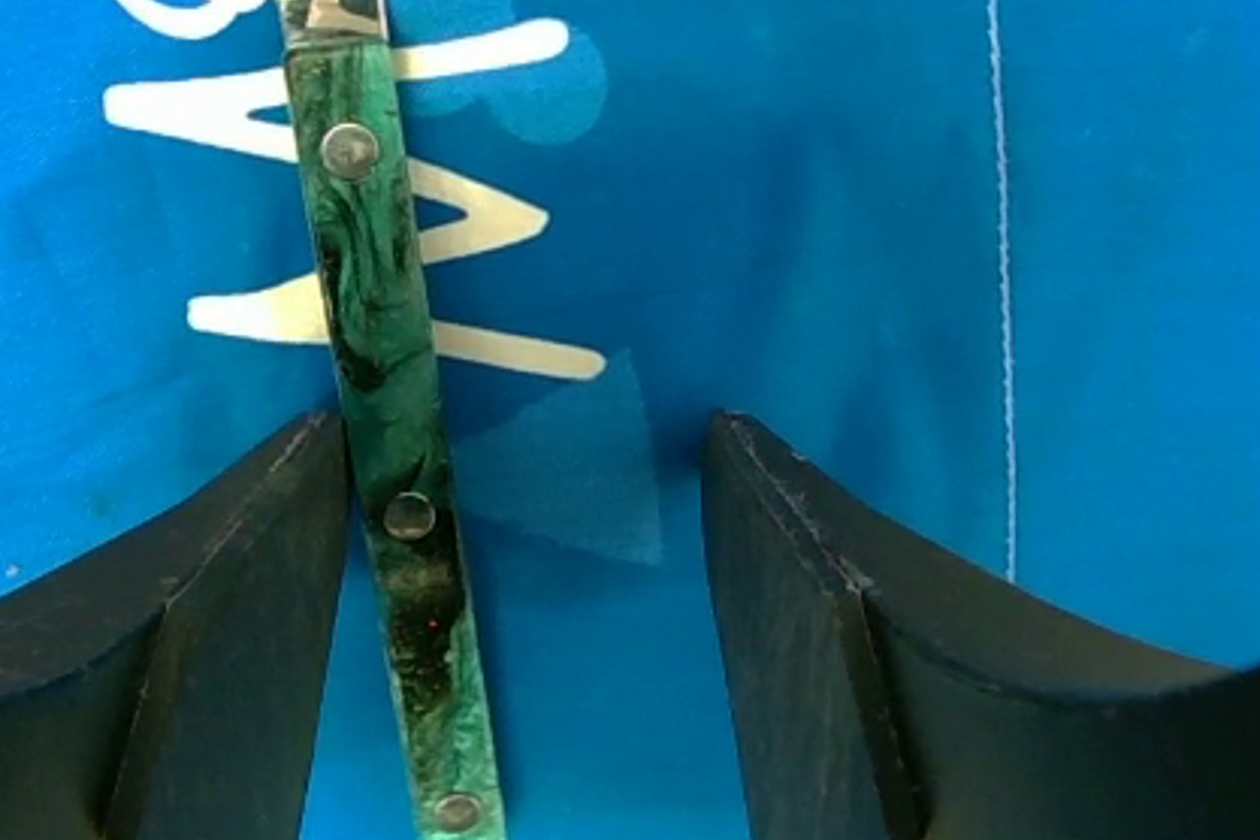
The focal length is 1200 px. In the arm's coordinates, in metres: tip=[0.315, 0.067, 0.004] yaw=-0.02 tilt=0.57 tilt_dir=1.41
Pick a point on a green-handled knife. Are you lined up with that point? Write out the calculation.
Green-handled knife: pixel (358, 249)
Going straight down, the gripper lands at: (521, 435)
Error right in the picture ~ -0.019 m
Error up in the picture ~ 0.026 m
Picture right, in the arm's axes = (cos(yaw), sin(yaw)) = (cos(-0.02), sin(-0.02)) = (1.000, -0.020)
Picture up, in the arm's axes = (-sin(yaw), cos(yaw)) = (0.020, 1.000)
Move = error right * picture right + error up * picture up = -0.019 * (1.000, -0.020) + 0.026 * (0.020, 1.000) = (-0.018, 0.026) m
Target = tip + move = (0.315, 0.067) + (-0.018, 0.026) = (0.297, 0.093) m
Length of the move = sqrt((-0.018)**2 + 0.026**2) = 0.032 m
Lined up (within 0.02 m)? 0.032 >= 0.02, so no
